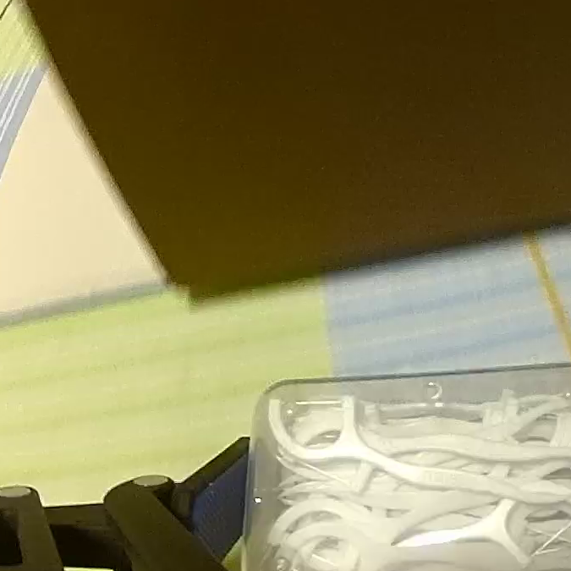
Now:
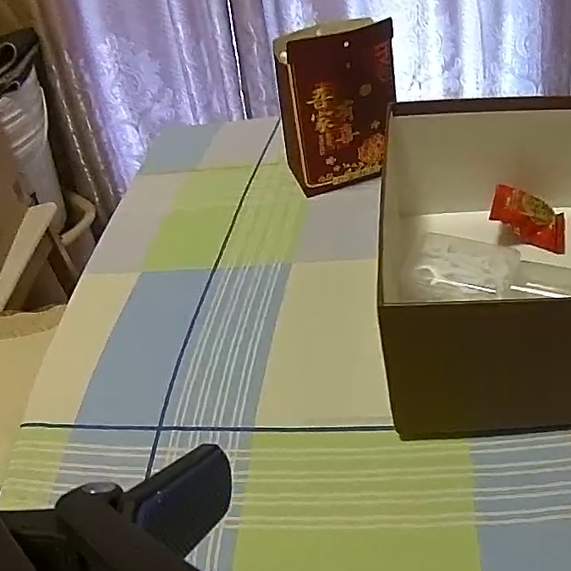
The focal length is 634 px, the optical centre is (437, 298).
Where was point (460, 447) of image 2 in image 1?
[302, 304]
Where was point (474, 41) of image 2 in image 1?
out of view
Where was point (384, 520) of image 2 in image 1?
hidden
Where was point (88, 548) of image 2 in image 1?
on the gripper
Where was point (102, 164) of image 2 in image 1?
out of view
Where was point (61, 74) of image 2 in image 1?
out of view
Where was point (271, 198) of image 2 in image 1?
out of view
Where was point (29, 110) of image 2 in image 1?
out of view
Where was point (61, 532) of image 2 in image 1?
on the gripper
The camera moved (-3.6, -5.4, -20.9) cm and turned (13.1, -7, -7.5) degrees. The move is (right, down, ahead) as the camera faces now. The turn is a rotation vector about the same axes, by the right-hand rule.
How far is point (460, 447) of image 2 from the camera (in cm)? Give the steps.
Match in image 1: (302, 304)
Lens distortion: small
Without the rotation = (302, 304) rotated by (-13.1, 7, 7.5) degrees = (370, 437)
Disparity in x = 370 - 460 = -90 px
Pixels from centre = 370 - 437 = -67 px
Depth = (focal length * move right - pixels from centre * move ahead) / disparity = (634 * (-3.6) - (-67) * (-20.9)) / (-90) = (-2282.4 - 1400.3) / (-90) = -3682.7 / (-90) = 40.9 cm
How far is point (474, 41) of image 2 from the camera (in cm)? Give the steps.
Match in image 1: out of view, so can't triangulate
Depth by eye ~ 148.3 cm
